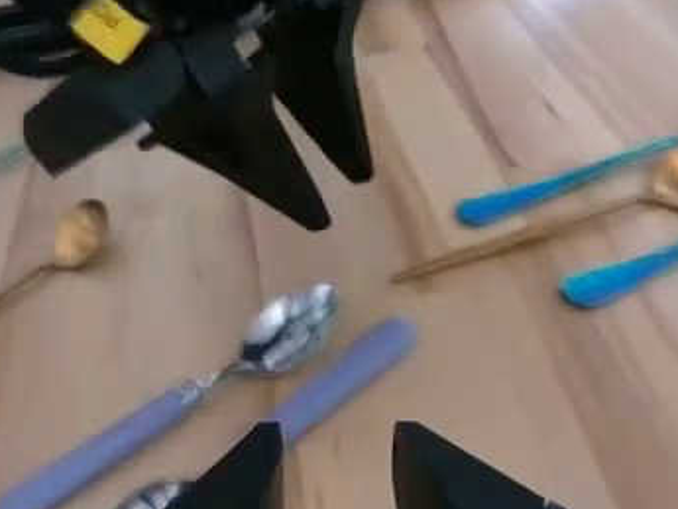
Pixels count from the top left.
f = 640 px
**Sweeping sideways from the photo's centre, which direction gets you to the teal handle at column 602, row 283 before you hit the edge, right or left?**
right

**After a vertical cut through the gripper's center, which piece, left or right, should I keep to hold on to the teal handle?**
right

